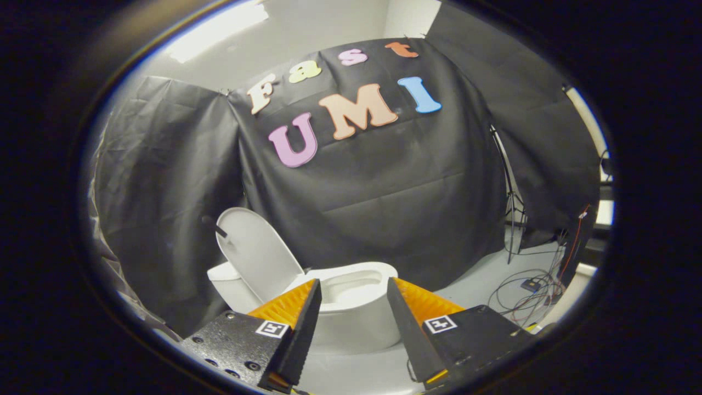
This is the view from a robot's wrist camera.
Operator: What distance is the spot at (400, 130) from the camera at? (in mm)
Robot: ~725 millimetres
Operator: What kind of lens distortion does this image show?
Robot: Wide-angle fisheye distortion
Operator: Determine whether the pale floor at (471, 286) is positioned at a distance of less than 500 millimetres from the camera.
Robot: no
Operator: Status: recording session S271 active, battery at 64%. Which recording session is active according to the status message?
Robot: The active recording session is S271.
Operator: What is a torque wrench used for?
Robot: A torque wrench is used to tighten a bolt or nut to a specific torque.
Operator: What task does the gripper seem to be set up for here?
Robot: Opening or closing a toilet lid
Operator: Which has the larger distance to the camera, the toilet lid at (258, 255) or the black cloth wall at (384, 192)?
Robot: the black cloth wall
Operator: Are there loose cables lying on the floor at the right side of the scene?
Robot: Yes, a tangle of cables lies on the floor at the right.
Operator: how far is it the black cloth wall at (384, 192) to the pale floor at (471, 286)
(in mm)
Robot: ~733 millimetres
